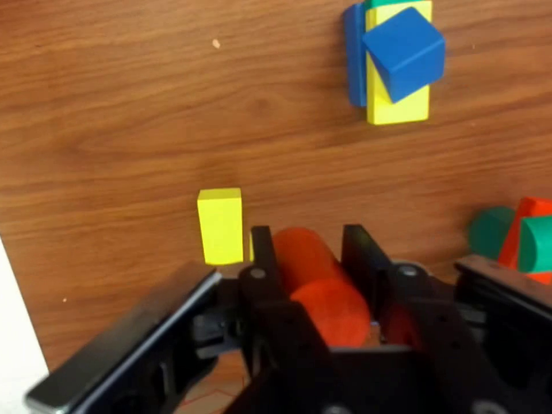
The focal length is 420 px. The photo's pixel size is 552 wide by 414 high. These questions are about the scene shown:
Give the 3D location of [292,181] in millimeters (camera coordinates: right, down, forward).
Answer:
(12, -19, 310)

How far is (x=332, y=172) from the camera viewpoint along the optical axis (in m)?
0.31

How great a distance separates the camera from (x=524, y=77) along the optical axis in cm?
29.2

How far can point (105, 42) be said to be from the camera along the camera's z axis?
262 mm

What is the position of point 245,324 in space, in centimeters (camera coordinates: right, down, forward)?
(-0.9, 3.3, 11.8)

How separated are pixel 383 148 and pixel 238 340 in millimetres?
218

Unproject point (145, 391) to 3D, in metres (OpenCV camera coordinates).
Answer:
(-0.026, 0.037, 0.083)

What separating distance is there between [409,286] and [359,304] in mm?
19

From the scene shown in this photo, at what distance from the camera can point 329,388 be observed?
2.94 inches

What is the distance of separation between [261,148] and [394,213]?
112 mm

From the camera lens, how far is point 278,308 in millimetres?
102

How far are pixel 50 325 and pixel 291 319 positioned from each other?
1.033ft

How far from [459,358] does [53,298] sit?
328 mm

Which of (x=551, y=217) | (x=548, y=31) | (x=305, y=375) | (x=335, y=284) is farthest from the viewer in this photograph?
(x=548, y=31)

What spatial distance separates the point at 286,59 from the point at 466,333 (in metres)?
0.22

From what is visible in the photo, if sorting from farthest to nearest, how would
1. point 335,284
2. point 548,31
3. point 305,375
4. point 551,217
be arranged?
point 548,31
point 551,217
point 335,284
point 305,375

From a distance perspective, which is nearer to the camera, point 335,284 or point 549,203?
point 335,284

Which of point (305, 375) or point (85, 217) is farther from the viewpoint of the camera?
point (85, 217)

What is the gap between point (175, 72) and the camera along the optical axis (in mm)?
272

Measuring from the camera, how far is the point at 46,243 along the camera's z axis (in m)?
0.31

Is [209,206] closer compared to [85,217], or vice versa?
[209,206]

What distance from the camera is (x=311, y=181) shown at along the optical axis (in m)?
0.31

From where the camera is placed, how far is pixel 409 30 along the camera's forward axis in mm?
211
